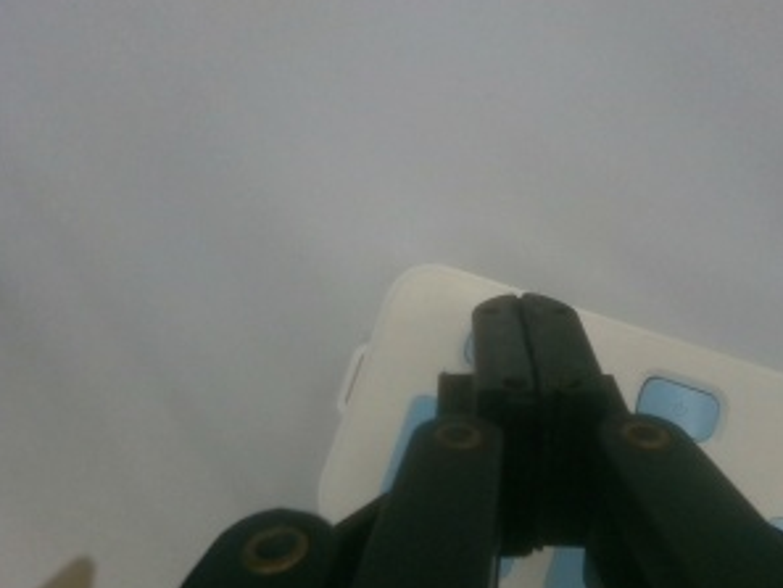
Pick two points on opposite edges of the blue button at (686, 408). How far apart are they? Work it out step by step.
Physical size ≈ 1.8 cm
Endpoints: (641, 386), (715, 422)
Size in pixels = √((715 − 641)² + (422 − 386)²) = 82 px
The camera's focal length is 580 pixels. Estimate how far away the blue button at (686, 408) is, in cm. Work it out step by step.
Distance = focal length × physical size / size in pixels = 580 × 1.8 / 82 = 12.7 cm
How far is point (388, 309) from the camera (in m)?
0.144
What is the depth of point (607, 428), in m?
0.074
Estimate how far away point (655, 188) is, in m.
0.171
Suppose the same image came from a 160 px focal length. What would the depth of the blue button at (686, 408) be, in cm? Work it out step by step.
Distance = focal length × physical size / size in pixels = 160 × 1.8 / 82 = 3.5 cm
